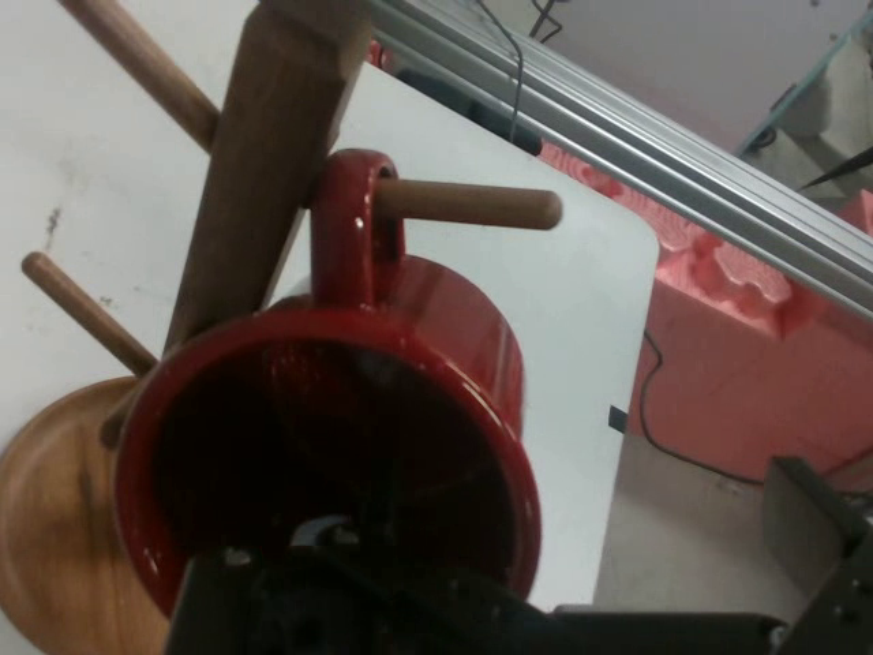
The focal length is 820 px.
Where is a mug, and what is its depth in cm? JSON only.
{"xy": [268, 429], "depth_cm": 23.9}
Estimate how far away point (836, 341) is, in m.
1.048
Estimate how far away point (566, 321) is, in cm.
58.9
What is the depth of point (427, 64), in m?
0.805
